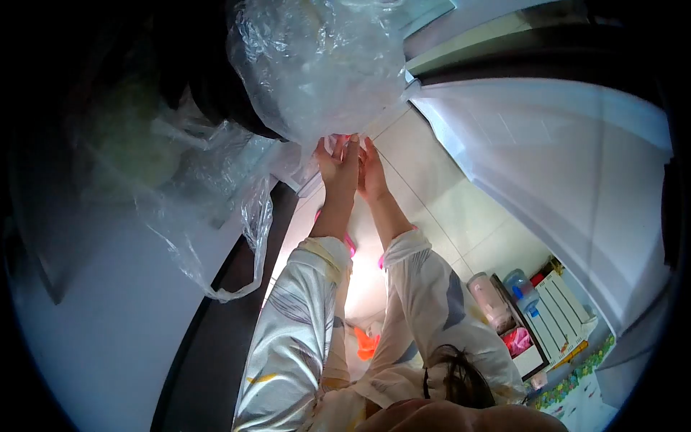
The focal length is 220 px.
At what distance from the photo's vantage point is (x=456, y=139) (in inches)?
25.92

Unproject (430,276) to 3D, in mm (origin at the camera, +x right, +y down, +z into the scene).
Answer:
(148, 105, 338)

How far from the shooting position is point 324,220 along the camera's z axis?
13.12 inches

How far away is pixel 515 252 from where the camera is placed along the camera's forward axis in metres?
1.037

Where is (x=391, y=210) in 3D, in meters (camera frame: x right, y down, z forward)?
(0.093, -0.008, 0.405)

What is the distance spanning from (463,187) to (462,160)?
206 mm

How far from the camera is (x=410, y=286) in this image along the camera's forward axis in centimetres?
34.8

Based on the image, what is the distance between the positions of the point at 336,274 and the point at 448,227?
829mm

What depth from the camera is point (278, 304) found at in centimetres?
25.6

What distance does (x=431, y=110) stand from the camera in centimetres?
61.1

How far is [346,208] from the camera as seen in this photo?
33.6cm

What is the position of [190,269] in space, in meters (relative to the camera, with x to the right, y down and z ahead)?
(-0.123, 0.045, 0.146)

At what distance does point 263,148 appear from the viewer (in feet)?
0.739

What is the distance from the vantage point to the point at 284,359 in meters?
0.217
